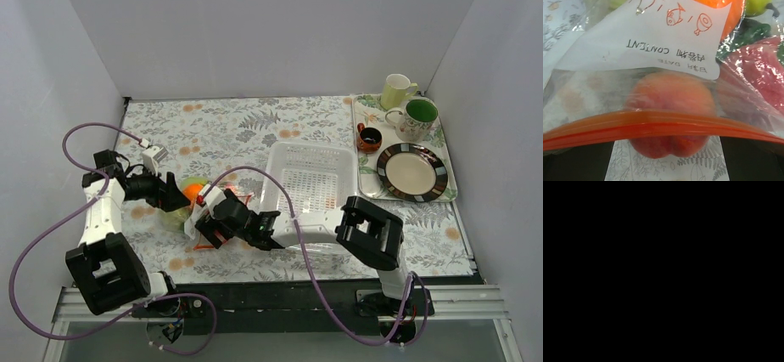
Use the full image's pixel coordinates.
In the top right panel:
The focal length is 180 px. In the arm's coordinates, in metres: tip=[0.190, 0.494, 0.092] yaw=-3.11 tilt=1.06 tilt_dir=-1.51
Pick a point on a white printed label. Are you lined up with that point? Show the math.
White printed label: pixel (646, 36)
Going straight down, the gripper lands at: (670, 124)
Gap right in the picture ≈ -0.009 m
Gap up in the picture ≈ 0.045 m
Picture right, in the arm's axes = (cos(yaw), sin(yaw)) = (cos(-3.11), sin(-3.11)) = (-1.000, -0.032)
Picture up, in the arm's axes = (-sin(yaw), cos(yaw)) = (0.032, -1.000)
Move = gap right × picture right + gap up × picture up = -0.009 × (-1.000, -0.032) + 0.045 × (0.032, -1.000) = (0.010, -0.045) m
Target = tip + move = (0.190, 0.494) + (0.010, -0.045) = (0.200, 0.449) m
Length of the move = √(0.010² + (-0.045)²) = 0.046 m
Lined up (within 0.02 m)? 0.046 ≥ 0.02, so no
